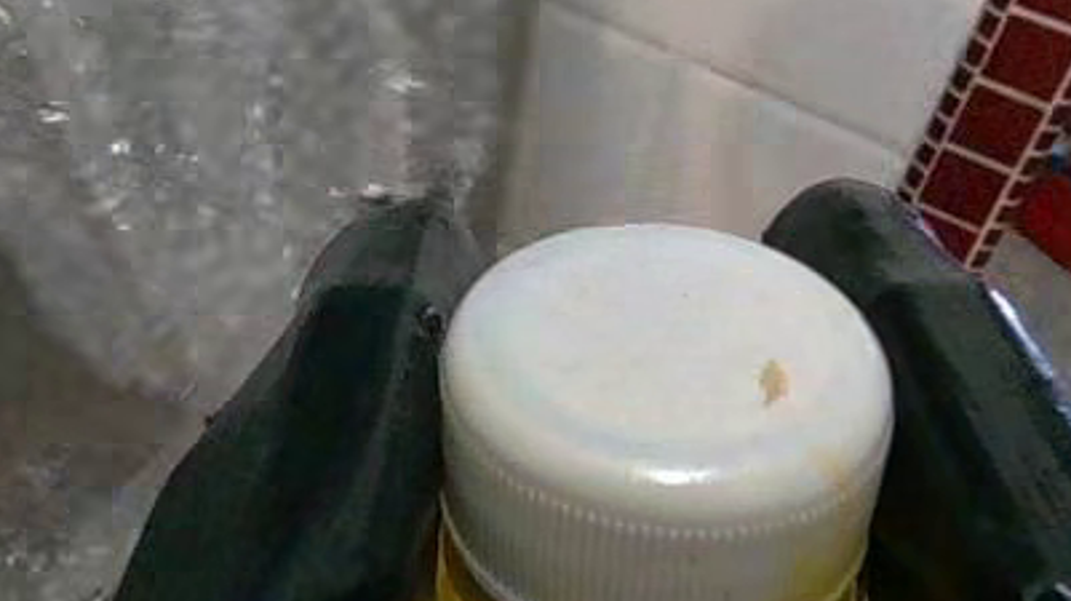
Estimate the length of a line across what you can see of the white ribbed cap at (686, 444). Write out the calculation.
Real size ≈ 2.6 cm
Endpoints: (447, 444), (888, 444)
Size in pixels = 888 - 447 = 441 px
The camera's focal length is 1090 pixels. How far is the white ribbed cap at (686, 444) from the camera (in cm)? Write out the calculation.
Depth = focal length · real size / size in pixels = 1090 · 2.6 / 441 = 6.4 cm
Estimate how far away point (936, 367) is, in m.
0.07
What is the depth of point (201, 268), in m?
0.28
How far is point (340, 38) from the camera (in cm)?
30.7
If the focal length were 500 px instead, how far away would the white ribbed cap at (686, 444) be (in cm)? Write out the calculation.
Depth = focal length · real size / size in pixels = 500 · 2.6 / 441 = 2.9 cm
